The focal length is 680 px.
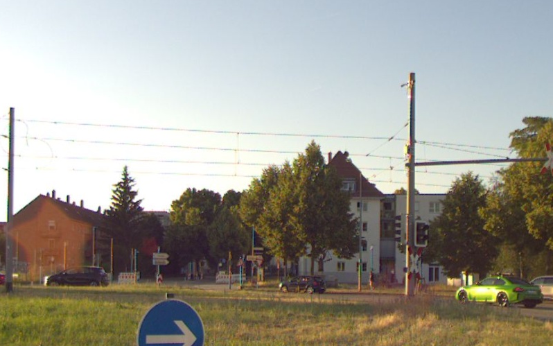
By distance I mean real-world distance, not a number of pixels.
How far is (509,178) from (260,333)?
1612 inches

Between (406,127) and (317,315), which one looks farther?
(406,127)

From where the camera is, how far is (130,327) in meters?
4.97

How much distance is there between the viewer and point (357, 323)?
1345 centimetres

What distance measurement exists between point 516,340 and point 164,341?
26.7 ft

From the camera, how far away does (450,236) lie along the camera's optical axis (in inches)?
2451

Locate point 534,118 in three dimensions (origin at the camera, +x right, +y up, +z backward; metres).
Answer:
(19.71, 3.86, -53.99)

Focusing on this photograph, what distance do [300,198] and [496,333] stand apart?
43916 mm

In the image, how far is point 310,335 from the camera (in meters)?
11.2

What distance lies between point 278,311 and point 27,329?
7.39 meters

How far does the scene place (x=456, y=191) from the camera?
61185 mm

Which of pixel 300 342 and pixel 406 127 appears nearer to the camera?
pixel 300 342

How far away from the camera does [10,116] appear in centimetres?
3350

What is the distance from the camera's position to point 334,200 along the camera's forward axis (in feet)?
188

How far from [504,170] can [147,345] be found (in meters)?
52.1

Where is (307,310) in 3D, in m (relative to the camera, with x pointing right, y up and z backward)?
(0.76, -3.26, -16.62)

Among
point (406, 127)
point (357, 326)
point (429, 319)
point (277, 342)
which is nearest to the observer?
point (277, 342)

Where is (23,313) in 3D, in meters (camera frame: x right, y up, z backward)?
(-4.48, -2.39, -11.74)

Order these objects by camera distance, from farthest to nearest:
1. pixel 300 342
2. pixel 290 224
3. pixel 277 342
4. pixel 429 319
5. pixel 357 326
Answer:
pixel 290 224, pixel 429 319, pixel 357 326, pixel 300 342, pixel 277 342

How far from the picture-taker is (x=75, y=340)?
8816 mm

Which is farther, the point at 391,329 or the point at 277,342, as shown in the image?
the point at 391,329

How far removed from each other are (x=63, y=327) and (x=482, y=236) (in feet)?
179

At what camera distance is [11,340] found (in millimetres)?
8486
